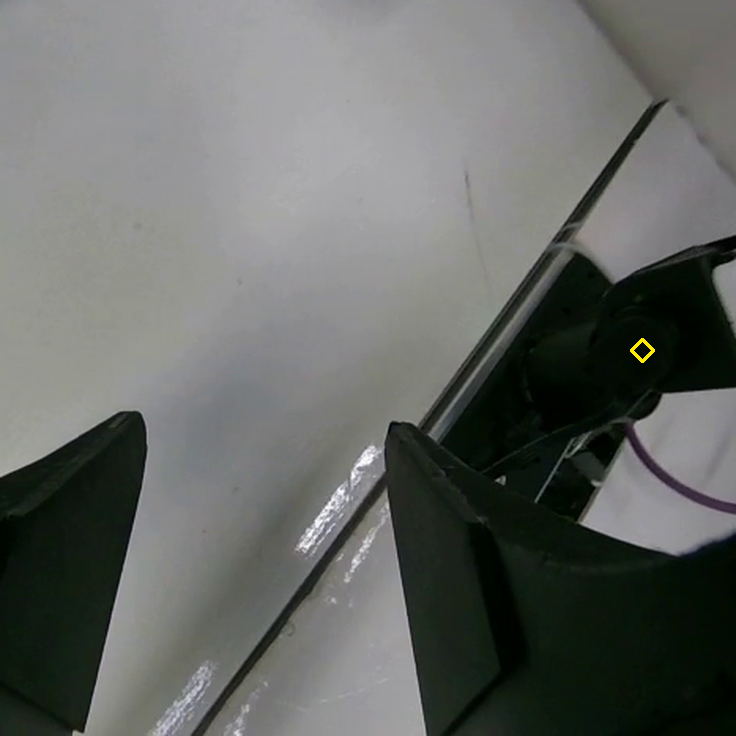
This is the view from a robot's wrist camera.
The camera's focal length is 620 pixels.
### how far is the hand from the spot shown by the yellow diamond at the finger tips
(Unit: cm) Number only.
23.3

